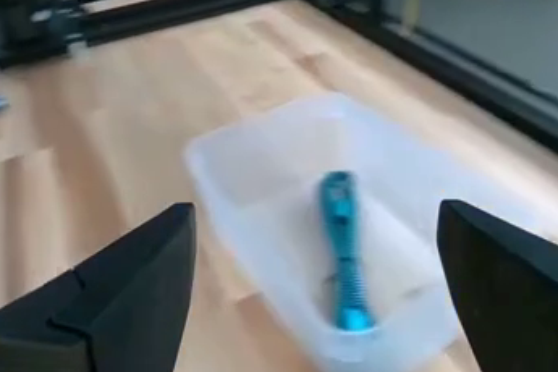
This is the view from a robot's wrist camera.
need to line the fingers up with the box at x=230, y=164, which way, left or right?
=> Left
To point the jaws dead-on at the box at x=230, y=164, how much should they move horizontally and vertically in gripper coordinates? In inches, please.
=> Left: 1.6in and down: 3.9in
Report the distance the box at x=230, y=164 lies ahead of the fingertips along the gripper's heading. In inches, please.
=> About 9.7in
